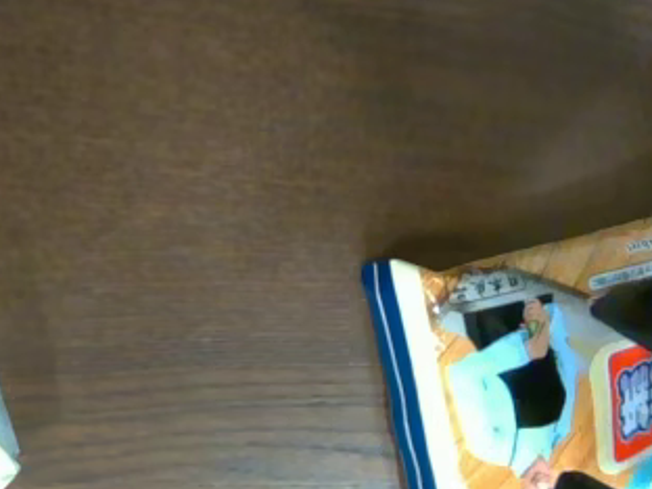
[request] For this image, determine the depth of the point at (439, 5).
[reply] 0.252 m
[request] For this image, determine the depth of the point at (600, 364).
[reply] 0.251 m
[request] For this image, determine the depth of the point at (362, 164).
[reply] 0.246 m
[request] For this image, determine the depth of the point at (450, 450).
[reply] 0.234 m
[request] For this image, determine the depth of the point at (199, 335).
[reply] 0.230 m
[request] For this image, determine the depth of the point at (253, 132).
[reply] 0.232 m
